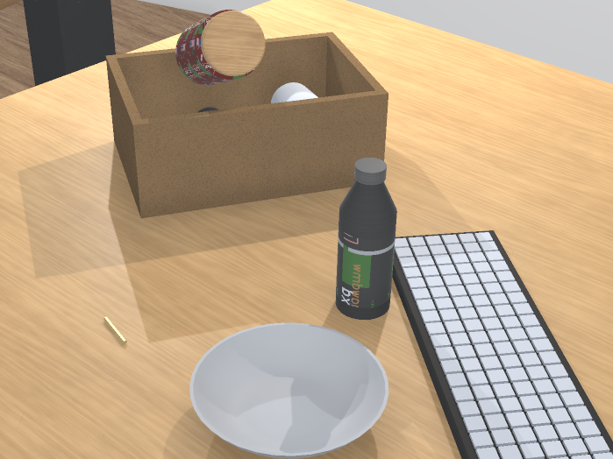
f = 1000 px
Prompt: I'm wondering how far the keyboard located at (504, 377) is from the jar located at (220, 47). (Unit: centimetres) Roughly is fine. Just the number.
Response: 49

Prompt: How far back is pixel (350, 177) relative to the bottle located at (366, 243), as seen by the camera, in centimetres? Roughly is fine. Just the number.
Response: 26

Prompt: How far is the bottle located at (366, 243) located from the bowl located at (288, 390), in centimetres? Roughly is fine. Just the number.
Response: 16

Prompt: depth of the jar located at (220, 47) relative to the bowl located at (288, 390), how much more
(Unit: centimetres) Roughly is fine. Just the number.
Response: 22

Prompt: Which one is more in the foreground, pixel (545, 108) or the keyboard located at (504, 377)?
Response: keyboard located at (504, 377)

Prompt: distance camera pixel (326, 130)
(Unit: centimetres) Roughly is fine. Just the number.
Response: 118

Prompt: Pick the nearer of pixel (476, 299) and pixel (453, 188).
Response: pixel (476, 299)

